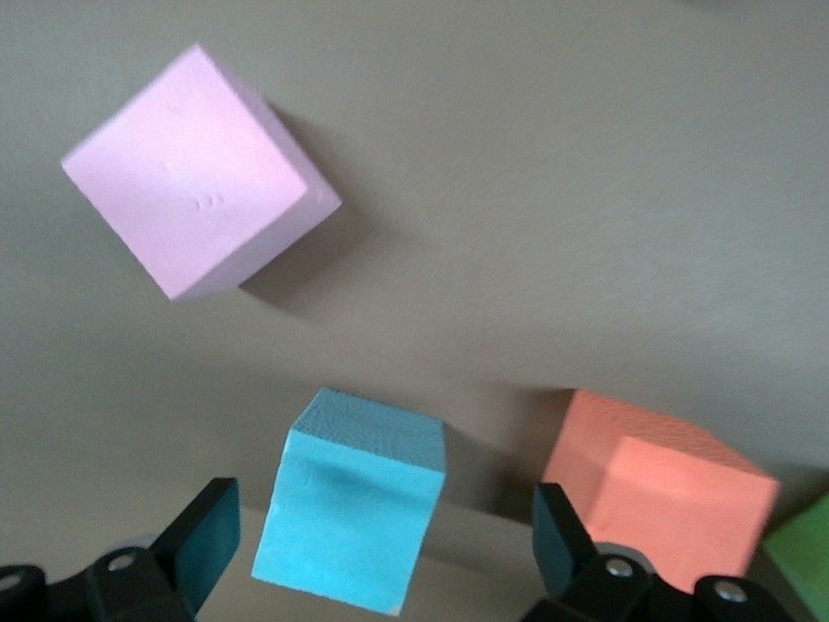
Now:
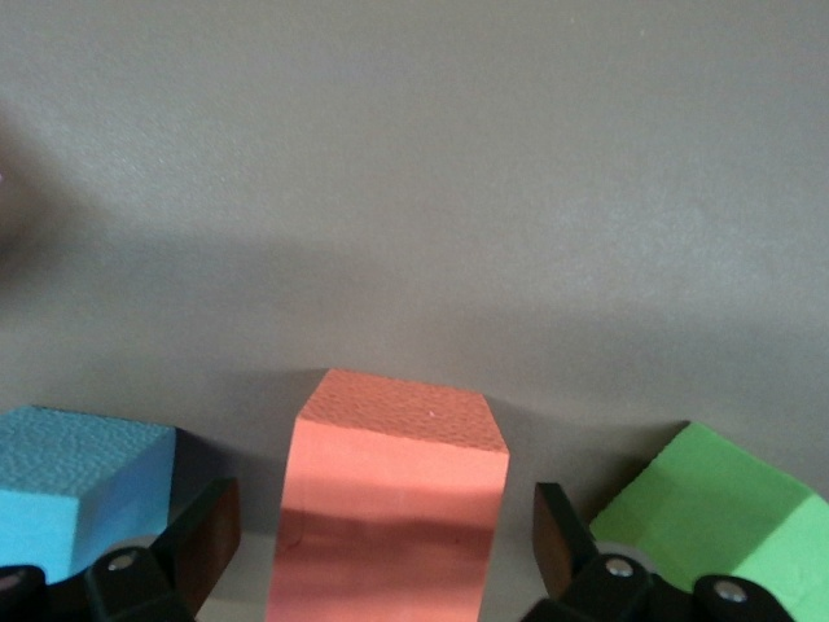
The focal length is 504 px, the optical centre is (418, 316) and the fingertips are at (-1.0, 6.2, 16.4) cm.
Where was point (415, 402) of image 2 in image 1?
[666, 427]
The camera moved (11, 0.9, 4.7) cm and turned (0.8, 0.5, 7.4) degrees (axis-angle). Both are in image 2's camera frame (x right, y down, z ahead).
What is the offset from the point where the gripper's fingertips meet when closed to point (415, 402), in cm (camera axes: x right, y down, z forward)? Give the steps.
Same point in image 1: (666, 427)
Lens distortion: small
Corrected for the turn = (666, 427) rotated by (-0.8, -0.5, -7.4) degrees = (674, 401)
Parallax in x = 674 - 415 = 259 px
Pixels from centre = 674 - 418 = 256 px
Depth = (focal length * move right - pixels from centre * move ahead) / parallax = (504 * 11 - 256 * 4.7) / 259 = (5544 - 1203.2) / 259 = 4340.8 / 259 = 16.8 cm
Right of the camera = (x - centre x) * depth / focal length = (415 - 418) * 16.8 / 504 = -0.1 cm
Down from the camera = (y - centre y) * depth / focal length = (402 - 316) * 16.8 / 504 = 2.9 cm
Offset = (right, down, depth) - fingertips = (-0.1, 2.9, 16.8) - (-1.0, 6.2, 16.4) = (0.9, -3.3, 0.4) cm
Is that point where the fingertips would close? no
